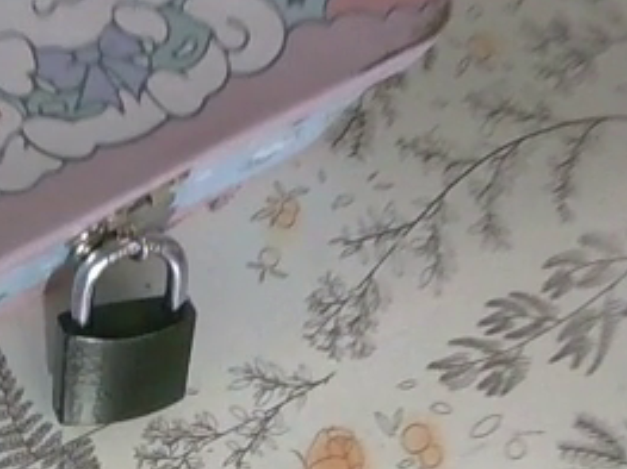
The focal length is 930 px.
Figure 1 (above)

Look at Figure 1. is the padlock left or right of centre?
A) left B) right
A

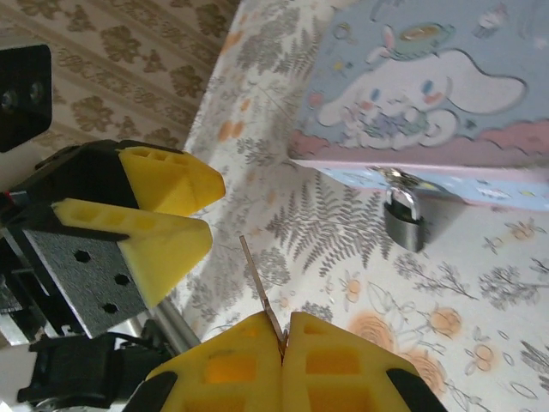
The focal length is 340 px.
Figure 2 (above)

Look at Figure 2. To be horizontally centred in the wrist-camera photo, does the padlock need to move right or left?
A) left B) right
A

